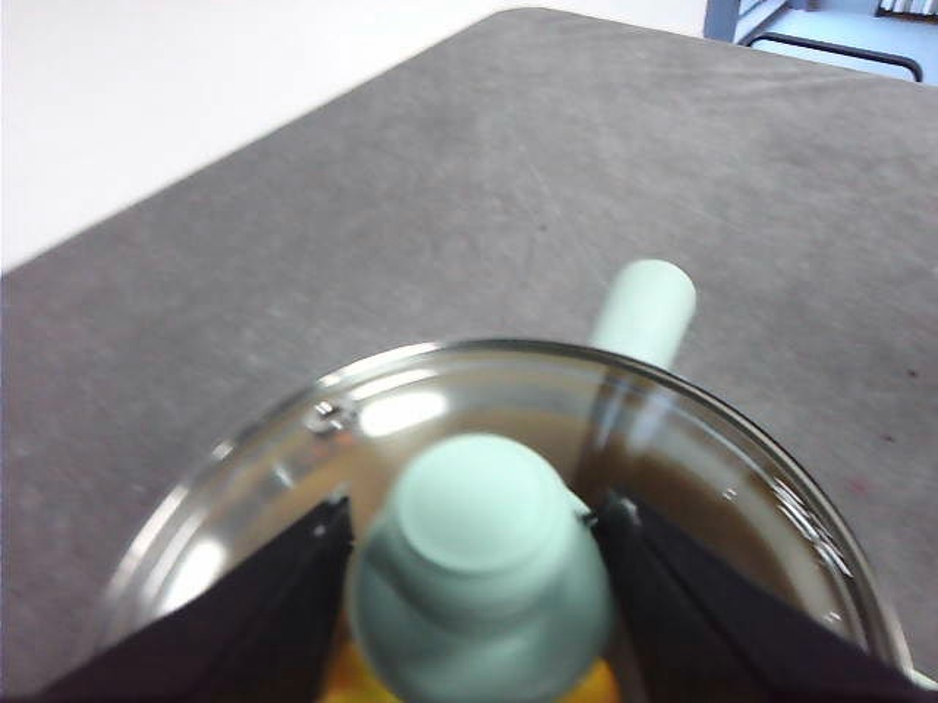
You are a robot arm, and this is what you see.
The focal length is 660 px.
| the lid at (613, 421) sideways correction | 3.5 cm right |
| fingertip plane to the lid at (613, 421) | 5.5 cm |
